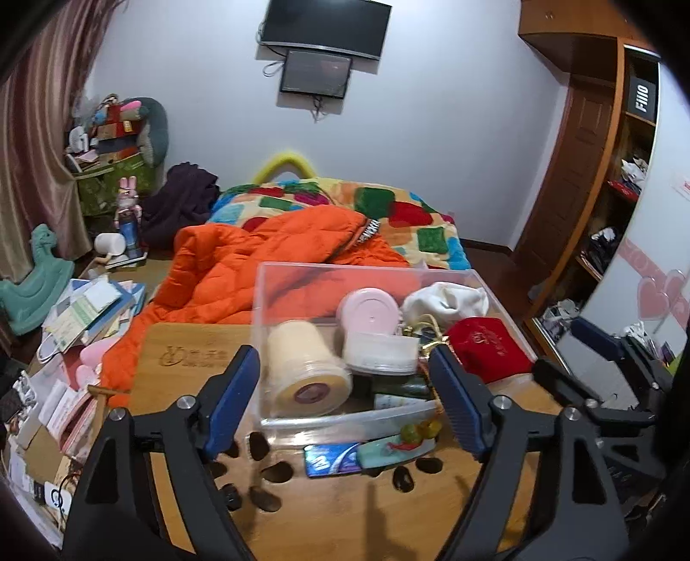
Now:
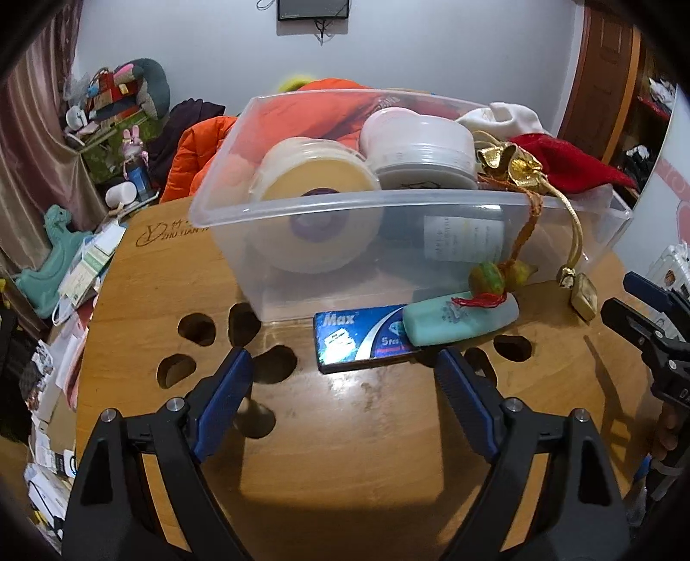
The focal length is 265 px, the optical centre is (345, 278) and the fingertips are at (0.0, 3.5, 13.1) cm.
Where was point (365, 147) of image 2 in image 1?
[343, 324]
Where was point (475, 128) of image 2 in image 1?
[426, 310]
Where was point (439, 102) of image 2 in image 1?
[405, 275]
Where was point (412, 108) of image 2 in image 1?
[382, 286]
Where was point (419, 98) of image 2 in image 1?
[389, 274]
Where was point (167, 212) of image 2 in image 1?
[184, 337]
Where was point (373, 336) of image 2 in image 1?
[340, 460]
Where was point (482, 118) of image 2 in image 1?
[435, 297]
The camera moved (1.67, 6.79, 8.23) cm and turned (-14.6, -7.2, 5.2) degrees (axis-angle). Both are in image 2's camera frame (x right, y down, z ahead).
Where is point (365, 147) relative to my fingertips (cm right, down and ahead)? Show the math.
Match in image 1: (343, 324)
Lens distortion: too large to triangulate
Depth by eye ≈ 15.3 cm
Right of the camera ≈ 1.3 cm
Down from the camera ≈ -8.3 cm
From the fingertips = (right, down, depth) - fingertips = (1.3, -8.3, 15.3) - (0.0, 3.5, 13.1) = (1.3, -11.8, 2.2) cm
Would closing now pinch that exact spot? no
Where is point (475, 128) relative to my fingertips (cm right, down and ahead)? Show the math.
Match in image 1: (426, 310)
Lens distortion: too large to triangulate
Depth by eye ≈ 14.9 cm
Right of the camera ≈ 9.3 cm
Down from the camera ≈ -10.6 cm
From the fingertips = (right, down, depth) - fingertips = (9.3, -10.6, 14.9) - (0.0, 3.5, 13.1) = (9.3, -14.1, 1.8) cm
Would closing now pinch that exact spot? no
